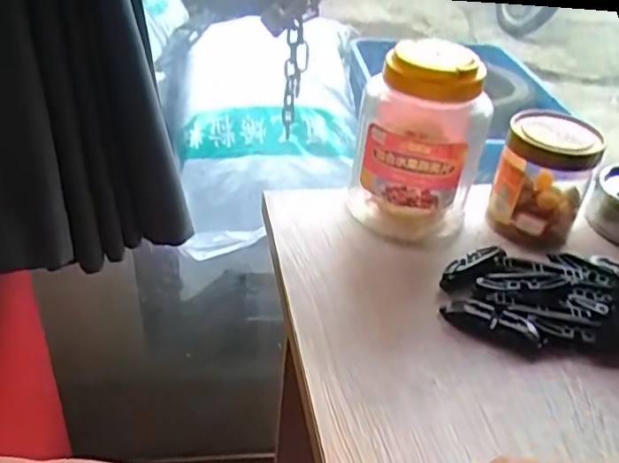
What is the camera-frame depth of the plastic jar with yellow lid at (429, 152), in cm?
57.5
